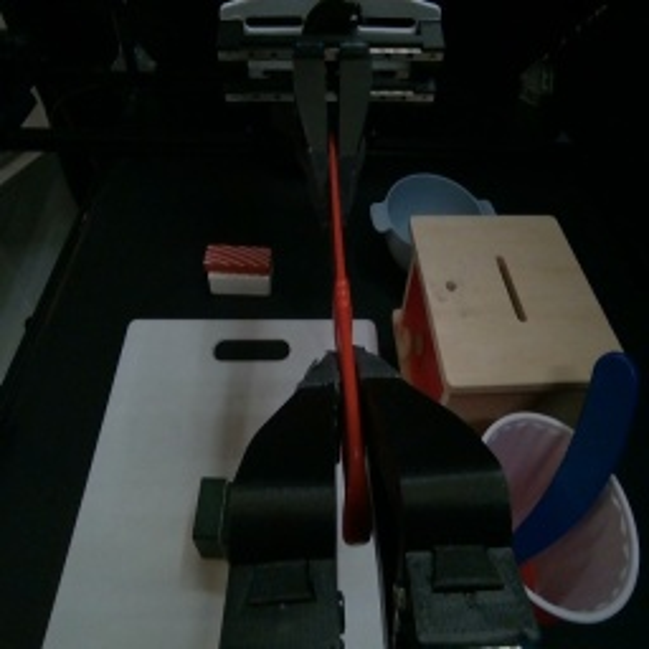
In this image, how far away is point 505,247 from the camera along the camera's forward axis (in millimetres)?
331

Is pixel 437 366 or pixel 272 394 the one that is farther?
pixel 272 394

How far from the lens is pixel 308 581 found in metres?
0.07

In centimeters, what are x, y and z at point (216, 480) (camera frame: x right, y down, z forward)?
(-8.7, 9.2, 31.3)

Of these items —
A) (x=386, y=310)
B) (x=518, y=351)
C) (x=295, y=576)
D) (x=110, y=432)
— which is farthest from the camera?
(x=386, y=310)

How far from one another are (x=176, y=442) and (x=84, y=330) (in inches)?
5.84

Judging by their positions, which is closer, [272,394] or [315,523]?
[315,523]

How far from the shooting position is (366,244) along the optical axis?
0.49 m

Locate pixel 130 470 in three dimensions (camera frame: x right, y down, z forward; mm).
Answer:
(-169, 93, 338)

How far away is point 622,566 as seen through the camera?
20.6 cm

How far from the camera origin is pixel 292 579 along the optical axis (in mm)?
70

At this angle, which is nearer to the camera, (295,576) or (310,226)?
(295,576)

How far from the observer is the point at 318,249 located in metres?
0.49

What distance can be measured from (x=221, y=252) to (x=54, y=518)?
0.24 meters

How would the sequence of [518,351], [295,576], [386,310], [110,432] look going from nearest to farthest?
1. [295,576]
2. [518,351]
3. [110,432]
4. [386,310]

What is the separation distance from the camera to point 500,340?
28.1 centimetres

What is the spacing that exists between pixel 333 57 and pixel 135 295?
30.7cm

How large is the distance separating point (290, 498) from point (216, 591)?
27.0 cm

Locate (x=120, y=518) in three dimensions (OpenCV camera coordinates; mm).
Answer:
(-167, 117, 318)

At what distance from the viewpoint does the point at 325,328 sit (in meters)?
0.43

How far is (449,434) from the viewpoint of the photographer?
0.08 meters

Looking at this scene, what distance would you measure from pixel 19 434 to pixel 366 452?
1.236 ft

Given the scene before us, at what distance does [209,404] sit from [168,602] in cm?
12.7
